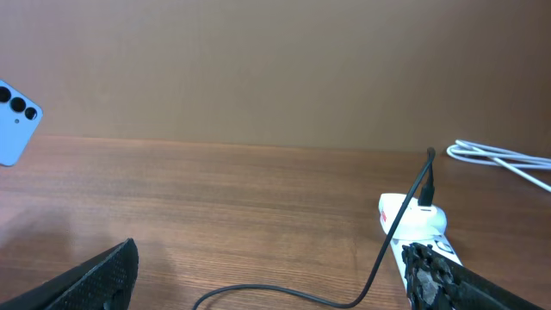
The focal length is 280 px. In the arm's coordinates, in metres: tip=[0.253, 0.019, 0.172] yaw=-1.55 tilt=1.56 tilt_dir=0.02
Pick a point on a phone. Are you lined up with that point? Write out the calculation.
Phone: at (20, 110)
Spot straight below the gripper: below the image
Gap right in the image ~ -0.247 m
Gap up in the image ~ 0.187 m
Image right, in the arm's axes = (cos(yaw), sin(yaw)) = (cos(-1.55), sin(-1.55)) = (0.021, -1.000)
Image up, in the arm's axes = (-sin(yaw), cos(yaw)) = (1.000, 0.021)
Move = gap right * image right + gap up * image up = -0.247 * (0.021, -1.000) + 0.187 * (1.000, 0.021) = (0.182, 0.251) m
Target = tip + move = (0.253, 0.019) + (0.182, 0.251) = (0.435, 0.270) m
Distance to move = sqrt(0.182**2 + 0.251**2) = 0.310 m
Lined up (within 0.02 m)? 0.310 >= 0.02, so no
